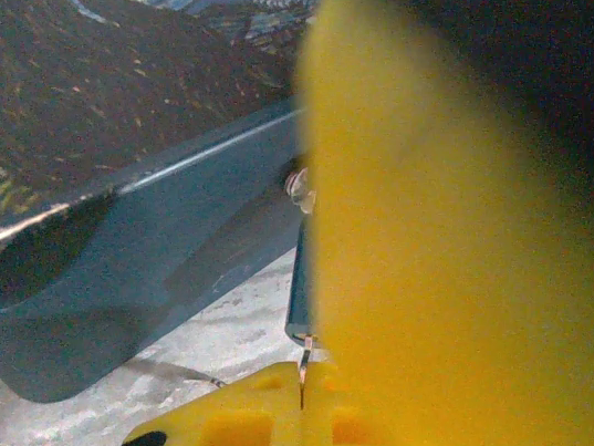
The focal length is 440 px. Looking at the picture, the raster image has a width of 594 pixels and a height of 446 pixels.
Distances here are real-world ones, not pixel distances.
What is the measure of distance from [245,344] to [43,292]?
0.067m

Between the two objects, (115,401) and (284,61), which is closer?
(284,61)

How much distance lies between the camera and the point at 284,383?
80 millimetres

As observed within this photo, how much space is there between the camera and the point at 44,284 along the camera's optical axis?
0.069m

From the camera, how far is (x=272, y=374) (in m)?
0.083

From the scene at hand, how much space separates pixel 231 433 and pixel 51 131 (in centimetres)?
5.5

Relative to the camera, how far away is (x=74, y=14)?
0.075 meters

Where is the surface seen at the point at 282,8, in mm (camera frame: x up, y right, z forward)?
(48, -3, 97)

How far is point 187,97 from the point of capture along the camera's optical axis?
72 mm

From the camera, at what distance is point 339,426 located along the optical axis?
0.069 meters

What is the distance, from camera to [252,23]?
0.089 meters

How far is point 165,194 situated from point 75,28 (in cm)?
3.3

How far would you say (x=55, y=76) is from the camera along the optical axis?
6.6cm

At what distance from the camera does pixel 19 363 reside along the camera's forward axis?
8.5 centimetres

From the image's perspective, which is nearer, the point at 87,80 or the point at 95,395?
the point at 87,80

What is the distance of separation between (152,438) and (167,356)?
0.196 feet

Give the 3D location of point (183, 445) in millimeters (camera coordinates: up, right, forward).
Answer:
(-32, -16, 61)

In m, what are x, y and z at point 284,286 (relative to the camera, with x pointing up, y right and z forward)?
(-0.020, -0.004, 0.141)

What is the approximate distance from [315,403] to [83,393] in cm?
7.1

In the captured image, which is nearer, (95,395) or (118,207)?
(118,207)

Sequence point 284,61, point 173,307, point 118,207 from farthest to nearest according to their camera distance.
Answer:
1. point 173,307
2. point 284,61
3. point 118,207

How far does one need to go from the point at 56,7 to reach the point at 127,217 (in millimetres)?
41

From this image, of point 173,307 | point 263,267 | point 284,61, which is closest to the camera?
point 284,61
